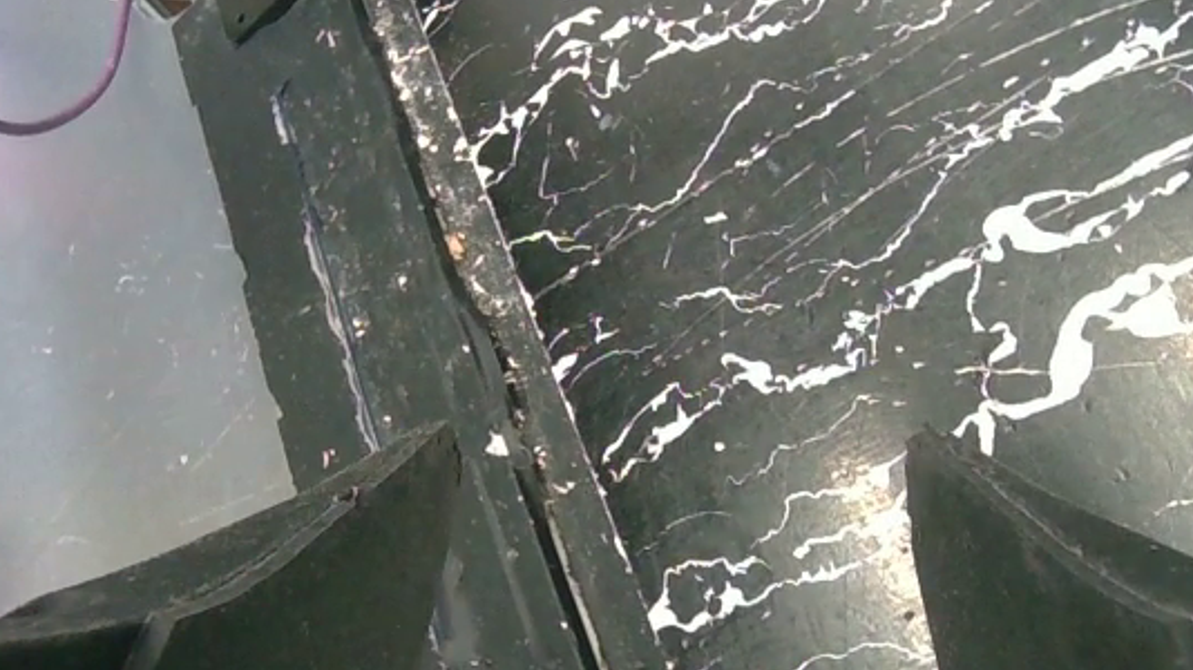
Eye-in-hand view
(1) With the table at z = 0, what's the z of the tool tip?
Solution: The drop is 162 millimeters.
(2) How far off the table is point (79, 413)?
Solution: Its height is 0 millimeters.
